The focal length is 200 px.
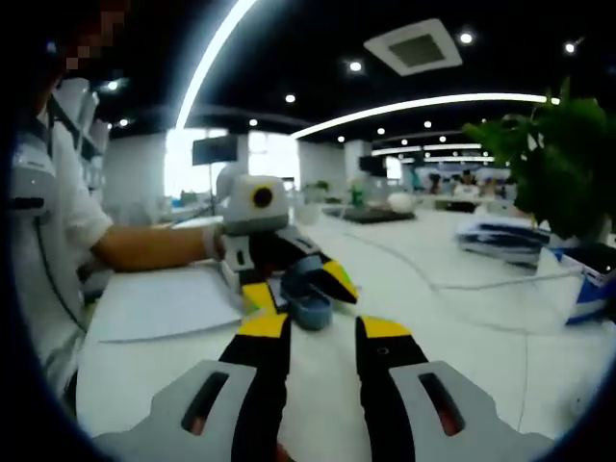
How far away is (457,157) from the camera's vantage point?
4.832 meters

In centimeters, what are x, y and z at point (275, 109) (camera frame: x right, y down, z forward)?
(-98.9, -264.0, 409.6)

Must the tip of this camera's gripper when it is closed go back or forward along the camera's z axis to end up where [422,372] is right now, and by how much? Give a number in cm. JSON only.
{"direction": "back", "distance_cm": 7.8}

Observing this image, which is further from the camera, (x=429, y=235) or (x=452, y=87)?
(x=452, y=87)

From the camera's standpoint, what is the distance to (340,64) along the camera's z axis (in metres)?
2.439

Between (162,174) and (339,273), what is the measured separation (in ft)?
15.609

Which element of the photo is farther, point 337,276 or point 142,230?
point 142,230

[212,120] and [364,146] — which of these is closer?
[212,120]

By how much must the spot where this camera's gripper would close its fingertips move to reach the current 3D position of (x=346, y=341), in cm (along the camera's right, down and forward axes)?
(1.0, 3.4, 0.9)

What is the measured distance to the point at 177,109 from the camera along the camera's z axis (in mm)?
2759

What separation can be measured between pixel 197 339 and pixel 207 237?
189 millimetres

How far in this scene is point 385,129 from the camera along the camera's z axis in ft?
17.288

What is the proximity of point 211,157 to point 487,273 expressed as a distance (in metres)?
2.533

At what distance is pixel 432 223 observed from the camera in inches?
23.30

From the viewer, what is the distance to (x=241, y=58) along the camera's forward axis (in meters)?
2.057

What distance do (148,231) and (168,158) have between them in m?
4.581

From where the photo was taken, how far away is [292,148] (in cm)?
540.2

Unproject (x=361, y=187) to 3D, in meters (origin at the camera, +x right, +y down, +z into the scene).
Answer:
(0.228, -0.198, 1.069)

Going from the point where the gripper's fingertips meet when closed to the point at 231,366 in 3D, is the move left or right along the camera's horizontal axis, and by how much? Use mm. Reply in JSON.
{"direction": "left", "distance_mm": 43}

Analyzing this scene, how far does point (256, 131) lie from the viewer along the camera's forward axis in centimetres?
474.1

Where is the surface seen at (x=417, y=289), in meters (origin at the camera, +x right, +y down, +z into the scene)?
(0.112, 0.074, 0.205)

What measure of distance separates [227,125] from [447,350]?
530.5 cm

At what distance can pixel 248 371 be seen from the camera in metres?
0.054

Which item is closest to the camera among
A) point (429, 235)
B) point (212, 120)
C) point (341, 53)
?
point (429, 235)

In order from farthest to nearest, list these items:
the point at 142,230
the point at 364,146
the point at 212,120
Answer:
the point at 364,146
the point at 212,120
the point at 142,230

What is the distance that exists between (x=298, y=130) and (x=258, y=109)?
1640mm

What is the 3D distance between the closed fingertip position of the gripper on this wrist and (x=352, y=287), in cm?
5.6
